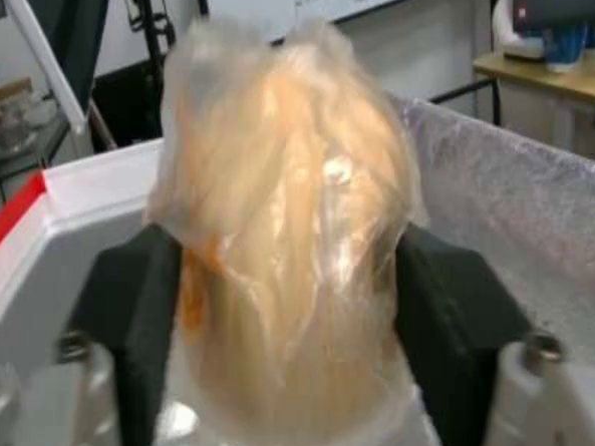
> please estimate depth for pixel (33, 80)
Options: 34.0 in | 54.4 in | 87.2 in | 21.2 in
87.2 in
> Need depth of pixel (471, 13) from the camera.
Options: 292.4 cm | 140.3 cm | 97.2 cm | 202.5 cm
292.4 cm
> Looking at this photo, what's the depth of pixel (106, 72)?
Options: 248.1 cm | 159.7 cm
248.1 cm
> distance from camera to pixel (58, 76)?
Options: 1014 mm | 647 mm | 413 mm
1014 mm
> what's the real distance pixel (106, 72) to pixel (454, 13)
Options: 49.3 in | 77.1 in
77.1 in
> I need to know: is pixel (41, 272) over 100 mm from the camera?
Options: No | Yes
Yes
